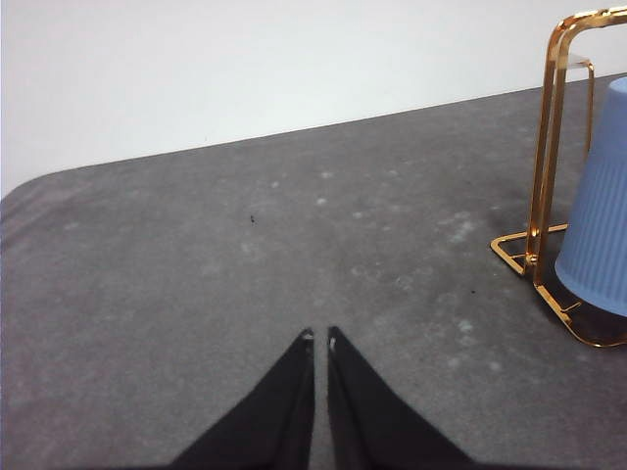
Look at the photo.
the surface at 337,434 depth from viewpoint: 4.2 inches
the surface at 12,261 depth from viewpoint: 18.2 inches
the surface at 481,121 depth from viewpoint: 24.9 inches
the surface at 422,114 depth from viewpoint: 27.5 inches
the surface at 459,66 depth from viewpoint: 27.3 inches
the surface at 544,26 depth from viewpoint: 26.7 inches
